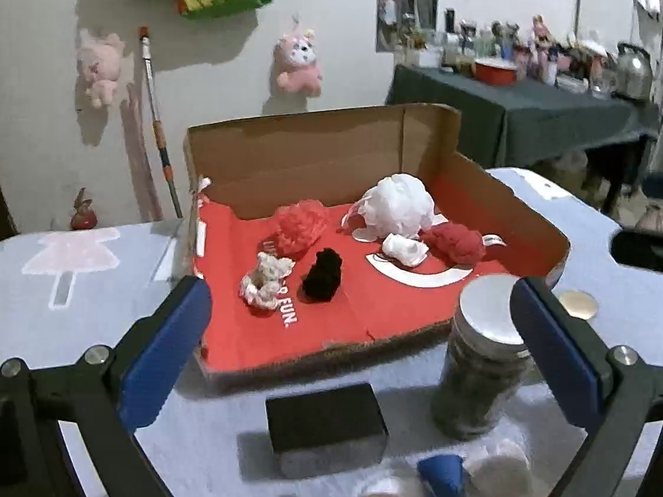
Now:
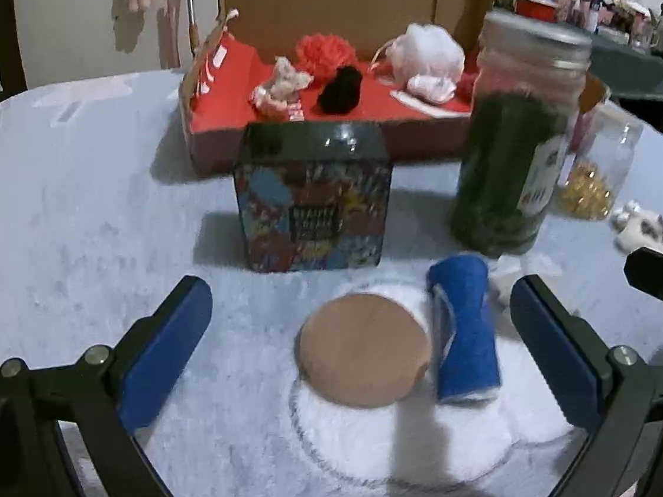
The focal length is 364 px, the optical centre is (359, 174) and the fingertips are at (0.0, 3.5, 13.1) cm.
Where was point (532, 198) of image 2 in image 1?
[495, 413]
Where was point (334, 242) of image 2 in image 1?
[348, 463]
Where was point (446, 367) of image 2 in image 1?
out of view
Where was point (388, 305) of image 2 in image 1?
out of view
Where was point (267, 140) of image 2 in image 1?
[288, 421]
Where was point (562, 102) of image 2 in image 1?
[514, 370]
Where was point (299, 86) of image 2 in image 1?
[284, 274]
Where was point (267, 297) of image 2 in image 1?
out of view
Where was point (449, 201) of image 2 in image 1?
[431, 391]
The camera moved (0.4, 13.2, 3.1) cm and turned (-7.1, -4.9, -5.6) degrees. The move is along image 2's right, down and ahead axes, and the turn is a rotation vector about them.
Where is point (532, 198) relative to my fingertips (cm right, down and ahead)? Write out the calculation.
In image 1: (495, 413)
Lens distortion: too large to triangulate
Depth by eye ≈ 16.9 cm
Right of the camera ≈ 8.8 cm
Down from the camera ≈ 1.2 cm
From the fingertips = (right, down, depth) − fingertips = (8.8, 1.2, 16.9) − (0.0, 3.5, 13.1) = (8.8, -2.3, 3.8) cm
Between the fingers? no
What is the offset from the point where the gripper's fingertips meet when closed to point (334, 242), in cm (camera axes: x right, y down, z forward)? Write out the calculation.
In image 1: (348, 463)
Lens distortion: too large to triangulate
Depth by eye ≈ 17.1 cm
Right of the camera = (x − centre x) × depth ÷ focal length = (334 − 359) × 17.1 ÷ 364 = -1.2 cm
Down from the camera = (y − centre y) × depth ÷ focal length = (242 − 174) × 17.1 ÷ 364 = 3.2 cm
From the fingertips = (right, down, depth) − fingertips = (-1.2, 3.2, 17.1) − (0.0, 3.5, 13.1) = (-1.2, -0.3, 4.0) cm
Between the fingers? no
